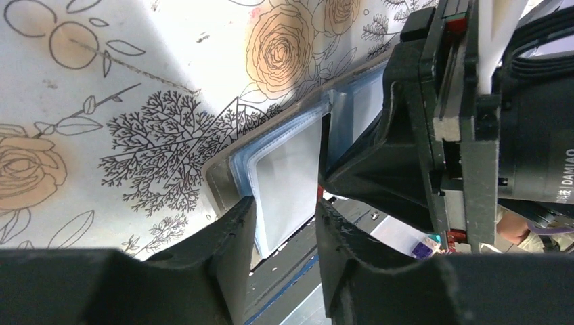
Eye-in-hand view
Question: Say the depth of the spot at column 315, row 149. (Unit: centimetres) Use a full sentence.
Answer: The camera's distance to the spot at column 315, row 149 comes out to 16.9 cm.

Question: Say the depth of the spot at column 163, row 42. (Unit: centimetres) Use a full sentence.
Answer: The camera's distance to the spot at column 163, row 42 comes out to 9.5 cm.

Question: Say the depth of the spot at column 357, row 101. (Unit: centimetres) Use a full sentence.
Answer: The camera's distance to the spot at column 357, row 101 comes out to 16.6 cm.

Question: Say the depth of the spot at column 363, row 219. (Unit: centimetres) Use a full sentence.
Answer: The camera's distance to the spot at column 363, row 219 comes out to 30.1 cm.

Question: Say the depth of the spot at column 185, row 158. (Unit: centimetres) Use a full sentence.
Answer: The camera's distance to the spot at column 185, row 158 comes out to 12.4 cm.

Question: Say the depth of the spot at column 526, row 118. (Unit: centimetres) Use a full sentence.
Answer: The camera's distance to the spot at column 526, row 118 comes out to 9.7 cm.

